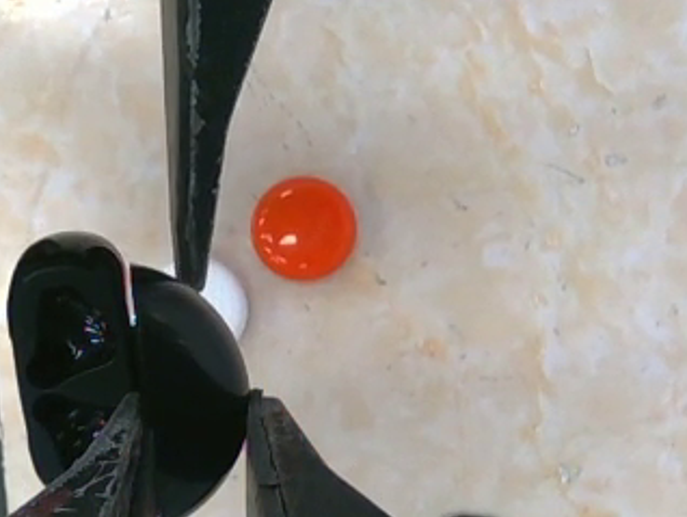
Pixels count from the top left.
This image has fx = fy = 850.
the point at (344, 213) distance from viewpoint	16 inches.
direct distance the point at (420, 505)–the point at (640, 425)	4 inches.
depth at the point at (664, 48)	18 inches.
the point at (420, 505) depth (from camera)	16 inches.
the point at (35, 515) distance to camera	3 inches.
3D dist the point at (659, 35) to the point at (344, 213)	7 inches.
